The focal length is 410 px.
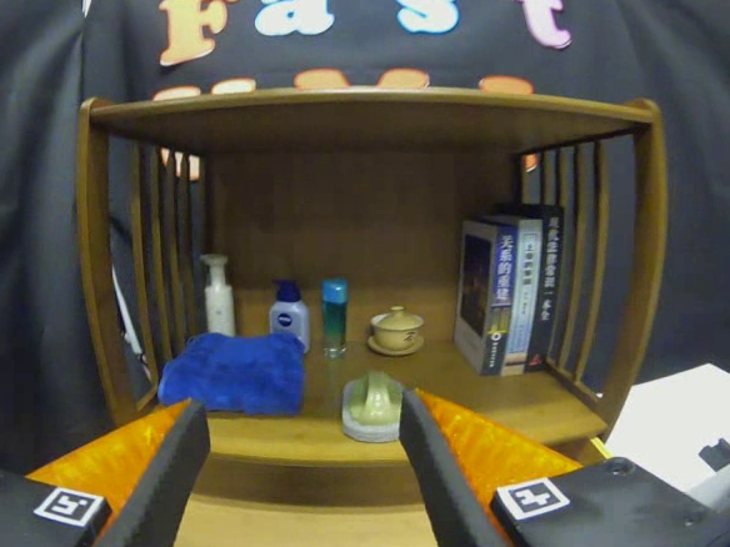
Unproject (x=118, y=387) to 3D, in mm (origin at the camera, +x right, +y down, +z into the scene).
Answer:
(-253, 146, 360)

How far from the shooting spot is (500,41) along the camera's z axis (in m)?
1.059

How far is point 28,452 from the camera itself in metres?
0.685

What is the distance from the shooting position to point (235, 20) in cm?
101.1

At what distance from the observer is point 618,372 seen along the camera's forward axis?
1.334 feet

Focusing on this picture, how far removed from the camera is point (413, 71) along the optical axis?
1.062 meters

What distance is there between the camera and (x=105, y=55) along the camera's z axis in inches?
38.53

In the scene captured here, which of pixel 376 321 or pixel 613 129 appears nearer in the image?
pixel 613 129

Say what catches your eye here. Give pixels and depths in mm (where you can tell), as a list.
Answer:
- folded blue towel [233,372]: 469 mm
- white pump bottle [218,296]: 626 mm
- white box [694,430]
- countertop [505,410]: 489 mm
- top board [369,105]: 340 mm
- blue-capped bottle [289,312]: 647 mm

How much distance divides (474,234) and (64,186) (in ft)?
3.636

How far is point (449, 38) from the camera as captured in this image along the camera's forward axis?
105.0 cm

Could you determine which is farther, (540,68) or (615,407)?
(540,68)

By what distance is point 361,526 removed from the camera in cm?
38.8

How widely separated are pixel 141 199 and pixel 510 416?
1.798 ft

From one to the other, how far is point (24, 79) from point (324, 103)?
1087 mm

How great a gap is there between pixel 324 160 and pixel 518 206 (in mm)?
336

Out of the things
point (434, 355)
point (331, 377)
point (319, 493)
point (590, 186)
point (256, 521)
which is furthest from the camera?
point (434, 355)

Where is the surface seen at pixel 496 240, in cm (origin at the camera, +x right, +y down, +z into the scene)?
(18.4, -4.9, 54.7)
